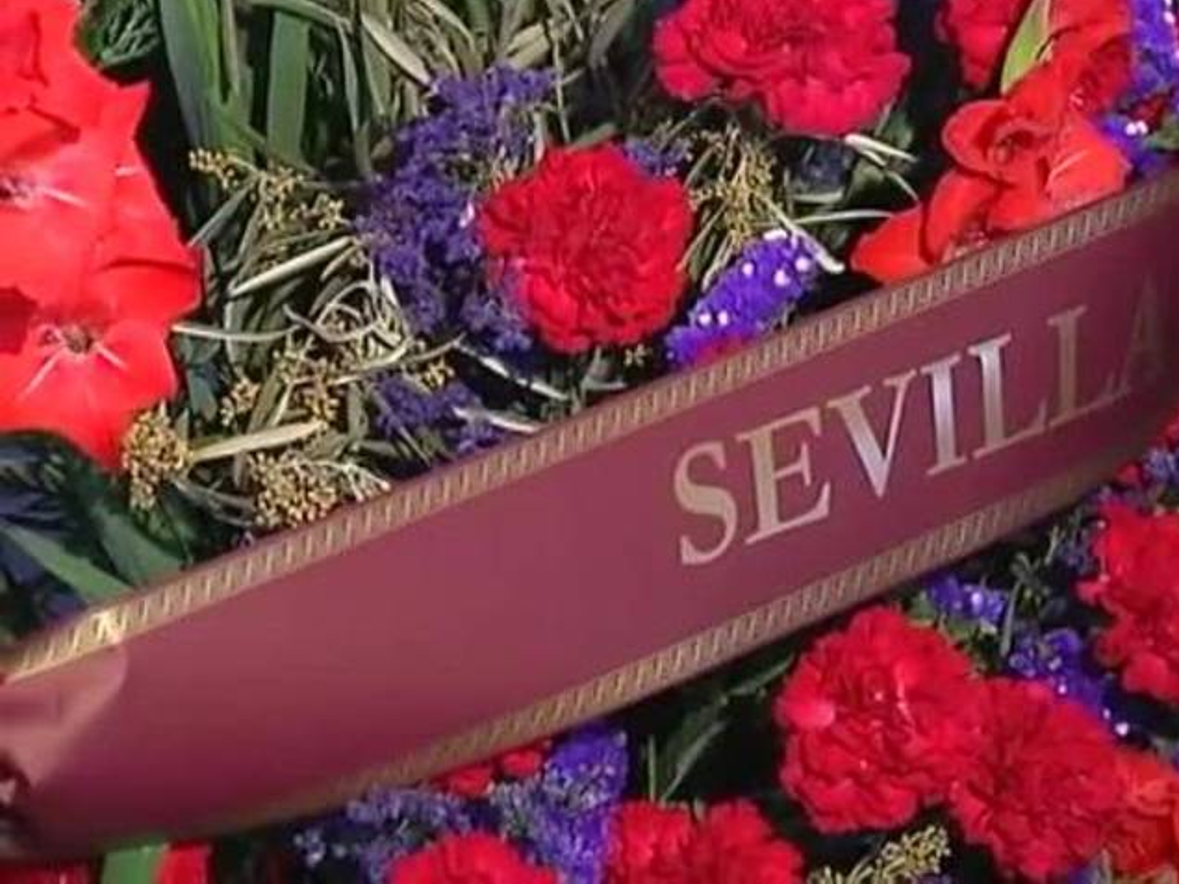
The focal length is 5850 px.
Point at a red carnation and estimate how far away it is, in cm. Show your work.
Position in the image: (785, 36)
Edges: (677, 10), (907, 65)
Span in the image = sqrt((907 - 677)^2 + (65 - 10)^2) = 236 px
Real span: about 6.5 cm
Depth = focal length * real span / span in the image = 5850 * 6.5 / 236 = 161.1 cm
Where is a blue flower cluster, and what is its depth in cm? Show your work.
Position in the image: (447, 208)
Edges: (432, 334), (481, 75)
Span in the image = sqrt((481 - 432)^2 + (334 - 75)^2) = 264 px
Real span: about 7.3 cm
Depth = focal length * real span / span in the image = 5850 * 7.3 / 264 = 161.8 cm
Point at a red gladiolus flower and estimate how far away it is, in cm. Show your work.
Position in the image: (998, 176)
Edges: (861, 269), (1087, 121)
Span in the image = sqrt((1087 - 861)^2 + (269 - 121)^2) = 270 px
Real span: about 7.6 cm
Depth = focal length * real span / span in the image = 5850 * 7.6 / 270 = 164.7 cm
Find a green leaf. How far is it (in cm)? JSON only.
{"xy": [1031, 34], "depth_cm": 165.2}
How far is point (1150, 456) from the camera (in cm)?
172.6
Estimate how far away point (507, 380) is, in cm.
163.3
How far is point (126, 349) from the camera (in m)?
1.531
